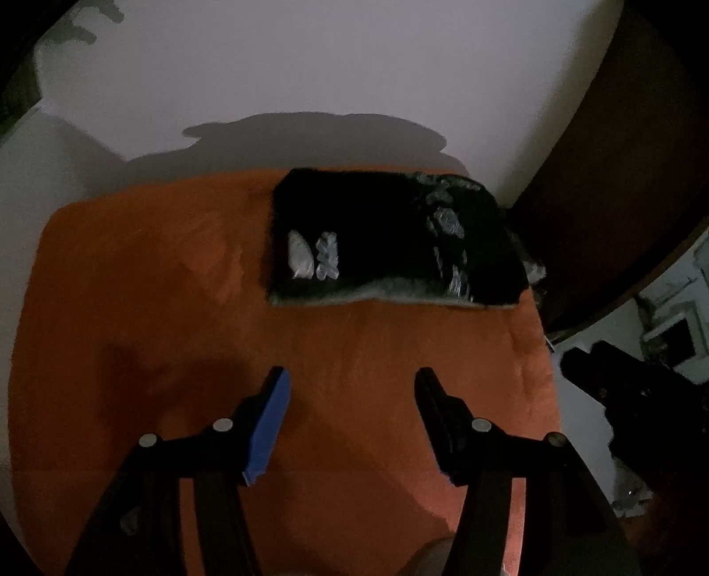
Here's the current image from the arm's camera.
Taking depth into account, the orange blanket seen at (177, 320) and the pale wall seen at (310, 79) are 65 cm apart.
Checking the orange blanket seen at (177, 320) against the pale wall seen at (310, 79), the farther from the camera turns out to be the pale wall.
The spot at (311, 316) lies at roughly 47 cm from the camera.
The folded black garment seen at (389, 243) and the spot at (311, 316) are 18 cm apart.
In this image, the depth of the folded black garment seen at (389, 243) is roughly 46 cm.
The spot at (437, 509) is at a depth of 34 cm.
